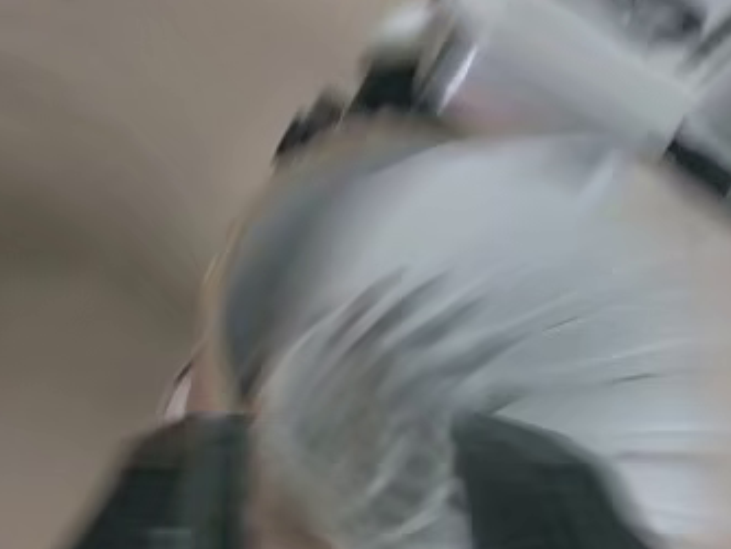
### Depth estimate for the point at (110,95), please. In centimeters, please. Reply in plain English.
Maybe 32.1 centimetres.

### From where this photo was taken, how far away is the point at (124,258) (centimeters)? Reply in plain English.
It's roughly 27.5 centimetres from the lens.

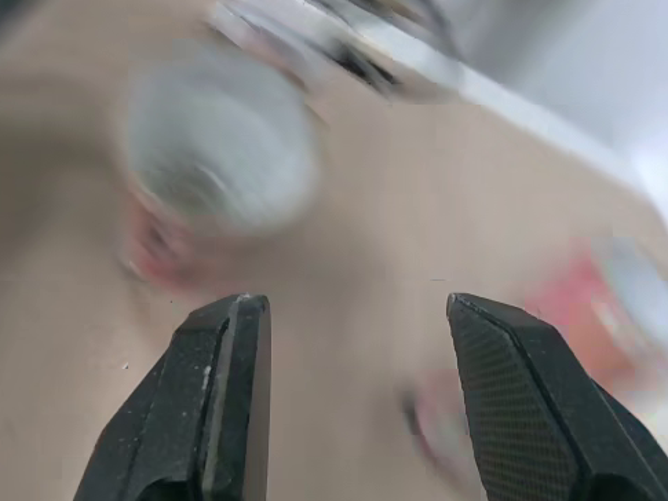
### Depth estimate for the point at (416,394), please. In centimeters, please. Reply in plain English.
Maybe 32.8 centimetres.

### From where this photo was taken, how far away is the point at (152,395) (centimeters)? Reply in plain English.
It's roughly 6.6 centimetres from the lens.

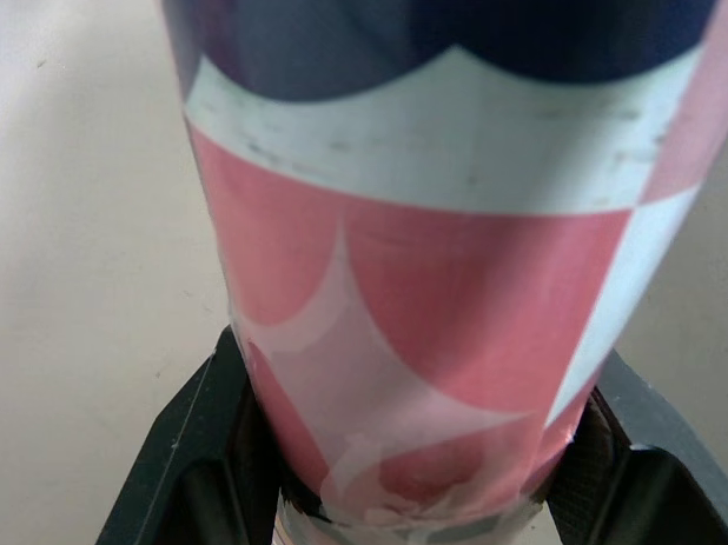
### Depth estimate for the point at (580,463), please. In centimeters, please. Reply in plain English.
Maybe 6.5 centimetres.

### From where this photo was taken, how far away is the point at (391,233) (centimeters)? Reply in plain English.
It's roughly 4.7 centimetres from the lens.

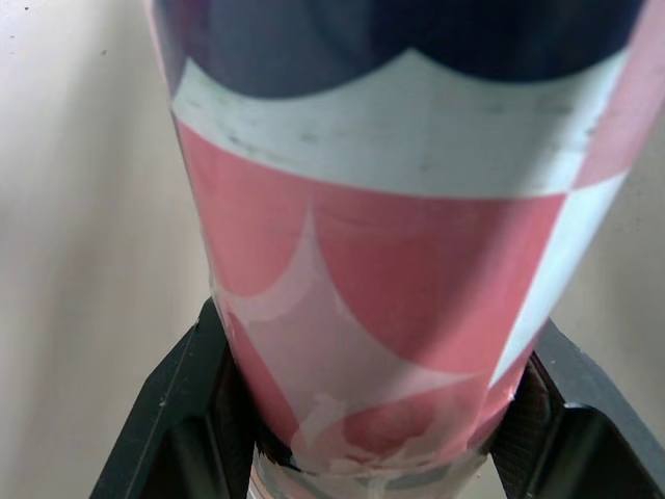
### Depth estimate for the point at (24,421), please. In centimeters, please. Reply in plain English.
Maybe 13.3 centimetres.

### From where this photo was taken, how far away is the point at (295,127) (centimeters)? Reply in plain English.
It's roughly 4.4 centimetres from the lens.

